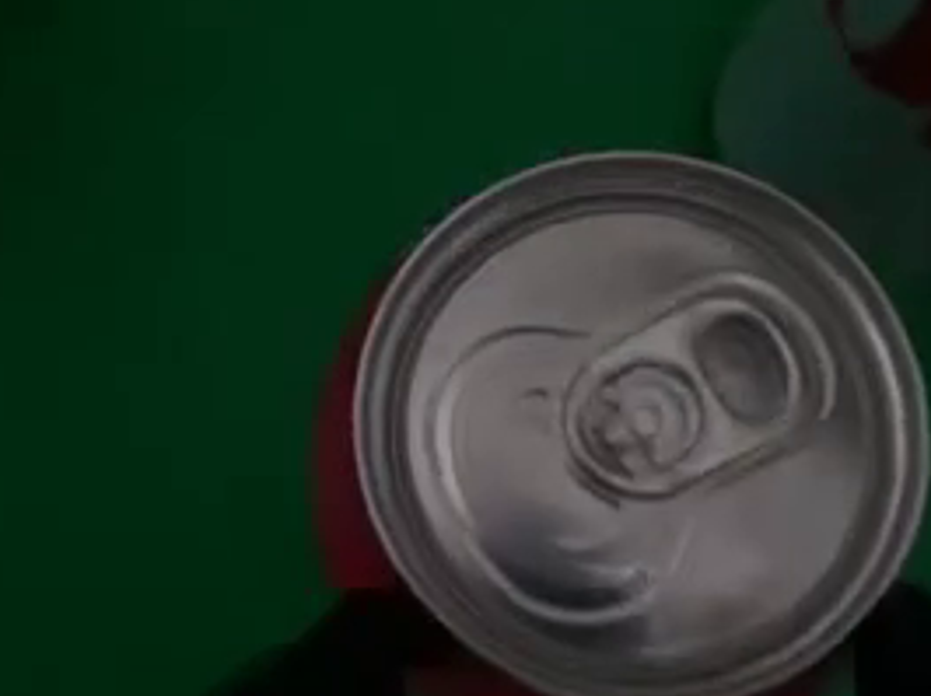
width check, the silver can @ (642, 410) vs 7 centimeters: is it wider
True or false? False
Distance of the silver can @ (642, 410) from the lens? Roughly 100 millimeters from the viewpoint.
